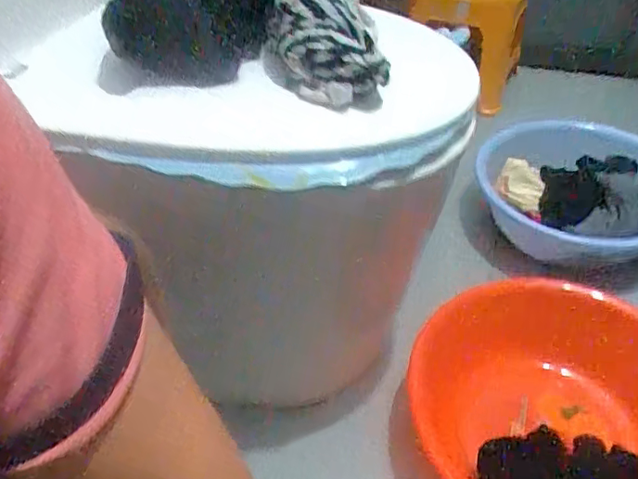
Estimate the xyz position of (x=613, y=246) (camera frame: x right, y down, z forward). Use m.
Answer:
(0.445, 0.010, 0.812)

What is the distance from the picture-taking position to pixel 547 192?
923mm

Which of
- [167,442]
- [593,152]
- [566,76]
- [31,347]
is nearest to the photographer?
[31,347]

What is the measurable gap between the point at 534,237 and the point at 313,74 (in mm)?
543

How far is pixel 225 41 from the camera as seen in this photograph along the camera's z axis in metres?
0.514

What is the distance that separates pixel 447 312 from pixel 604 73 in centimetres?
82.8

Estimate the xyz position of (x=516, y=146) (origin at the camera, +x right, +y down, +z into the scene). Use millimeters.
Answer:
(410, -194, 1119)

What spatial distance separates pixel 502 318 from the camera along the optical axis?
0.723 m

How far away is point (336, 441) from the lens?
0.735 meters

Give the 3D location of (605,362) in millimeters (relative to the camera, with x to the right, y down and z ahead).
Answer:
(375, 161, 702)

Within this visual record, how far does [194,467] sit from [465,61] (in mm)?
554

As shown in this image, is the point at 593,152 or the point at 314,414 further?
the point at 593,152

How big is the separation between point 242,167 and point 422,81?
44.5 centimetres

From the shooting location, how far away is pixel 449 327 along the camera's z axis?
733 mm

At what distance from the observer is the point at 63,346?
8.22 inches

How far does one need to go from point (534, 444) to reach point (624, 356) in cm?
19.3

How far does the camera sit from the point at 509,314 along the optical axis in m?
0.722

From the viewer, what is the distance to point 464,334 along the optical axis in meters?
0.732

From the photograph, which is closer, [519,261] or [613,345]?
[613,345]

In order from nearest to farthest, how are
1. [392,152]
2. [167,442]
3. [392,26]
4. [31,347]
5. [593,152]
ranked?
[31,347] < [167,442] < [392,152] < [392,26] < [593,152]

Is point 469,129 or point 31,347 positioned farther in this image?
point 469,129

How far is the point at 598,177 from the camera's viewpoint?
0.884 metres

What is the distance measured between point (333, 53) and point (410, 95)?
0.403 metres
